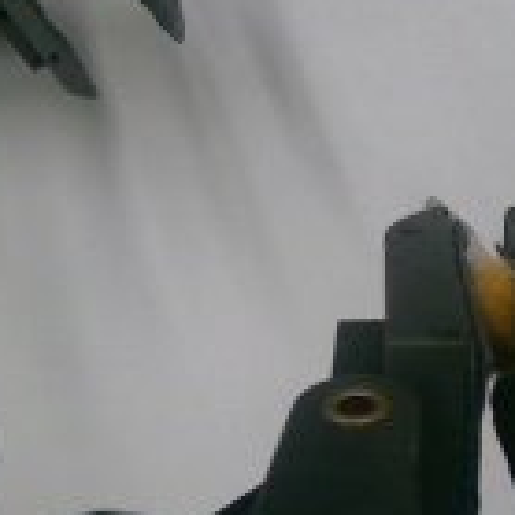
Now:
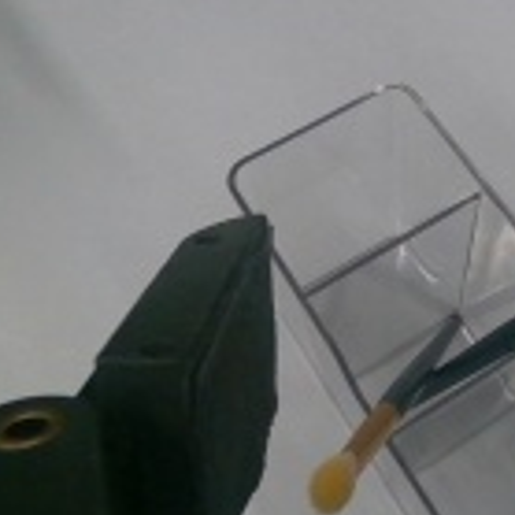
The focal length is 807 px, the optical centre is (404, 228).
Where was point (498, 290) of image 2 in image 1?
out of view
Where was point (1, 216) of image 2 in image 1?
[317, 147]
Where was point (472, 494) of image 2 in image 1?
out of view
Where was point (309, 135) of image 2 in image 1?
out of view
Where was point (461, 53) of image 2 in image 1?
out of view
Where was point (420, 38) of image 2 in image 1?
out of view
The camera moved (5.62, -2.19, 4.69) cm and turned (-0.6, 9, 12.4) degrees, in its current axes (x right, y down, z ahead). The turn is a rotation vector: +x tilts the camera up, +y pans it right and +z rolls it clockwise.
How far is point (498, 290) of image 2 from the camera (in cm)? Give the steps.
Same point in image 1: out of view, so can't triangulate
Depth ~ 26.5 cm
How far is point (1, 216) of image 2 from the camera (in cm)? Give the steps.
Same point in image 1: (317, 147)
Lens distortion: small
Without the rotation = (317, 147) rotated by (0.6, -9, -12.4) degrees = (169, 171)
Disparity in x = 169 - 1 = 168 px
Pixels from centre = 169 - 404 = -235 px
Depth = (focal length * move right - pixels from centre * move ahead) / disparity = (807 * 5.62 - (-235) * 4.69) / 168 = (4535.34 - (-1102.15)) / 168 = 5637.49 / 168 = 33.6 cm
